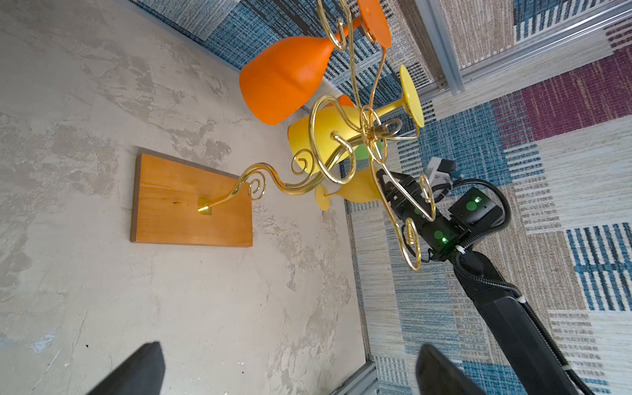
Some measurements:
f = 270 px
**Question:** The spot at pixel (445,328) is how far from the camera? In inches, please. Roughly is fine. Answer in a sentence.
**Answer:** The spot at pixel (445,328) sits 30 in from the camera.

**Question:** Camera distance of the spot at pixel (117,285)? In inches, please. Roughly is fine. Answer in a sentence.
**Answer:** The estimated depth of the spot at pixel (117,285) from the camera is 13 in.

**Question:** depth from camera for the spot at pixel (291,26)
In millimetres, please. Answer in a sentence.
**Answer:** The spot at pixel (291,26) is at a depth of 574 mm.

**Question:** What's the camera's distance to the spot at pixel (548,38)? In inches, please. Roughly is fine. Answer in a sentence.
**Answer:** The camera sees the spot at pixel (548,38) at a depth of 28 in.

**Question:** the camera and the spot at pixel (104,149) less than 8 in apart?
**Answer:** no

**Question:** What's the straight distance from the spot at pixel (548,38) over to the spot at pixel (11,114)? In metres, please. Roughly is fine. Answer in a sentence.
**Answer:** The distance separating the spot at pixel (548,38) and the spot at pixel (11,114) is roughly 1.02 m.

